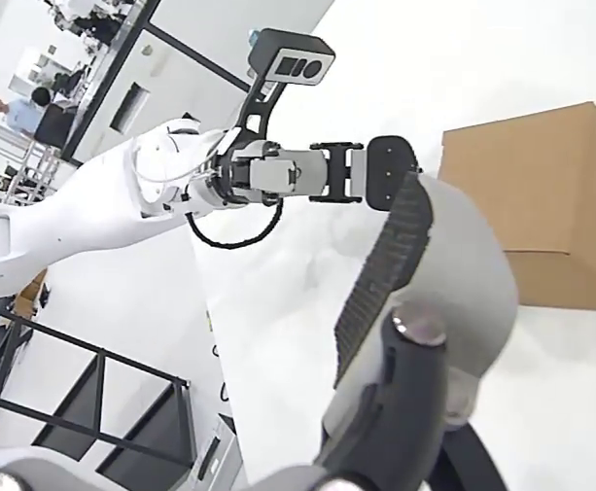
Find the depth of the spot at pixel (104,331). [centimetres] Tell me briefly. Around 273.6 centimetres.
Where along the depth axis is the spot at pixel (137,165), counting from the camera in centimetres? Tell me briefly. Looks like 47.1 centimetres.
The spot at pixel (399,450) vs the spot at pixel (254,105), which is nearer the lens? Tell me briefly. The spot at pixel (399,450), by the look of it.
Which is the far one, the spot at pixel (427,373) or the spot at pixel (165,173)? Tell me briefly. Looks like the spot at pixel (165,173).
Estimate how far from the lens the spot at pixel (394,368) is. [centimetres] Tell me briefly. Roughly 8.1 centimetres.
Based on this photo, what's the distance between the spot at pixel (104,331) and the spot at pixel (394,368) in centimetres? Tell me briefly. My estimate is 295.1 centimetres.
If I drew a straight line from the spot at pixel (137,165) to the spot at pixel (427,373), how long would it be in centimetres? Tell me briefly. About 44.5 centimetres apart.
